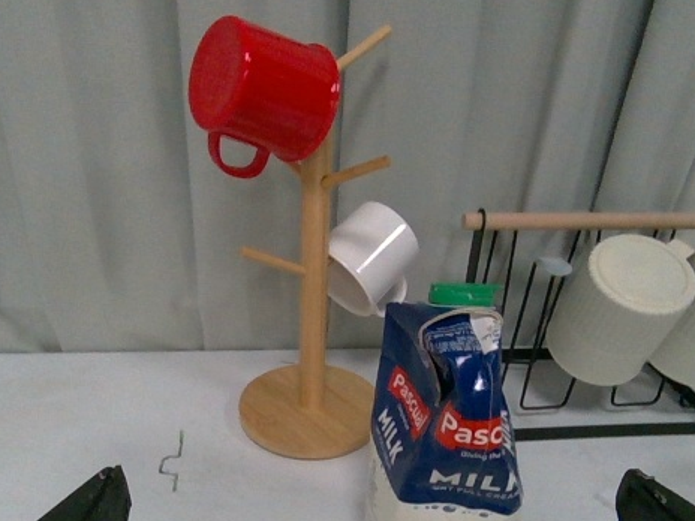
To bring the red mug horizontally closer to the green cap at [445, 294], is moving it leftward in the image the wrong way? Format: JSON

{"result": "yes"}

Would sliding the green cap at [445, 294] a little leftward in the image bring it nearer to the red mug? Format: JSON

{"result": "yes"}

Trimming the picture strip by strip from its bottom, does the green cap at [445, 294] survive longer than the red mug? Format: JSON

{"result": "no"}

